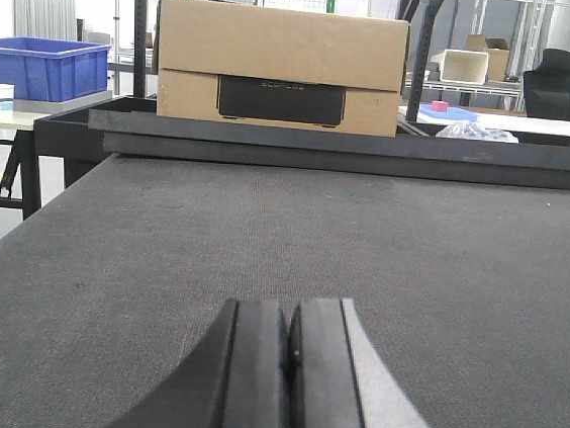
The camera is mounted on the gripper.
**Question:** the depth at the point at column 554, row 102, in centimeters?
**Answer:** 276.5

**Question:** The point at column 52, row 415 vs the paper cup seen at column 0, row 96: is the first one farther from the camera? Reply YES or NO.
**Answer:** NO

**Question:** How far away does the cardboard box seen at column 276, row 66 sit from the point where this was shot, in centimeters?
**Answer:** 90.1

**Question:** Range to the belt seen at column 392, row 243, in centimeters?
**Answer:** 62.7

